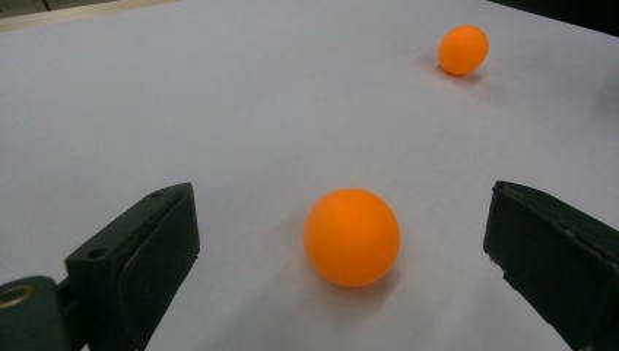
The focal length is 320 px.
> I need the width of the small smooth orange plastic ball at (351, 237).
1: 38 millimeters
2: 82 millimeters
1
